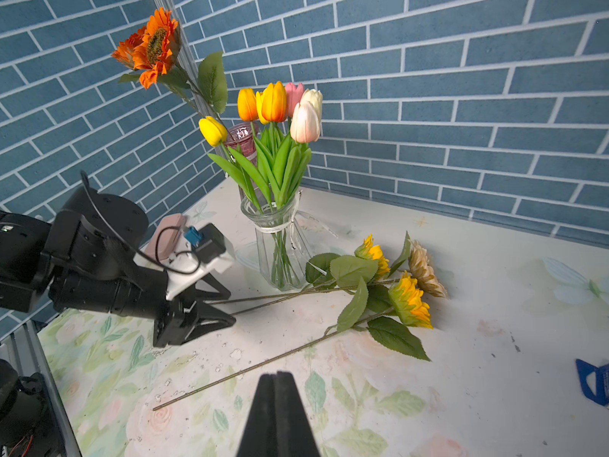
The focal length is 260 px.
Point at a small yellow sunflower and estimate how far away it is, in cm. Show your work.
Position in the image: (412, 310)
Edges: (395, 309), (420, 299)
Size in pixels = sqrt((420 - 395)^2 + (309 - 299)^2) = 27 px
True size ≈ 3.7 cm
Distance from the camera = focal length * true size / size in pixels = 260 * 3.7 / 27 = 35.6 cm
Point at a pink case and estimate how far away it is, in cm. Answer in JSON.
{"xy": [176, 219], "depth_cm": 76.6}
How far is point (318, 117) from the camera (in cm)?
32.1
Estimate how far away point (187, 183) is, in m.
0.89
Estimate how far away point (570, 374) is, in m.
0.32
